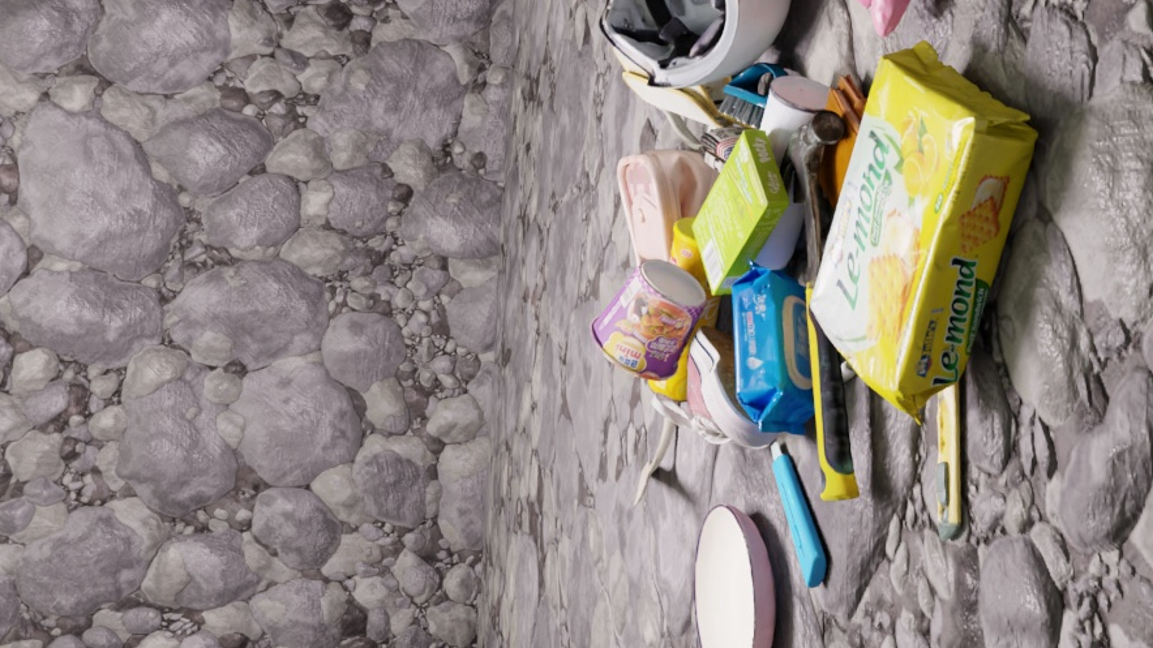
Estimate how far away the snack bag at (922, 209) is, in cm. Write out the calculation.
Edges: (966, 78), (869, 386)
Actual size across the line of sight ≈ 23.5 cm
Size in pixels = √((966 − 869)² + (386 − 78)²) = 323 px
Focal length ≈ 1200 px
Distance from the camera = focal length × actual size ÷ size in pixels = 1200 × 23.5 ÷ 323 = 87.3 cm
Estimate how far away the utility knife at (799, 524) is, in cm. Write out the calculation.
Edges: (778, 441), (819, 585)
Actual size across the line of sight ≈ 14.3 cm
Size in pixels = √((819 − 778)² + (585 − 441)²) = 150 px
Distance from the camera = focal length × actual size ÷ size in pixels = 1200 × 14.3 ÷ 150 = 114.4 cm
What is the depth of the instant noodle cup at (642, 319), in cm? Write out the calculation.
Edges: (688, 273), (618, 365)
Actual size across the line of sight ≈ 12.8 cm
Size in pixels = √((688 − 618)² + (365 − 273)²) = 116 px
Distance from the camera = focal length × actual size ÷ size in pixels = 1200 × 12.8 ÷ 116 = 132.4 cm
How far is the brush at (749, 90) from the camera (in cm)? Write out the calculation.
Edges: (772, 63), (739, 124)
Actual size across the line of sight ≈ 7.2 cm
Size in pixels = √((772 − 739)² + (124 − 63)²) = 69 px
Distance from the camera = focal length × actual size ÷ size in pixels = 1200 × 7.2 ÷ 69 = 125.2 cm
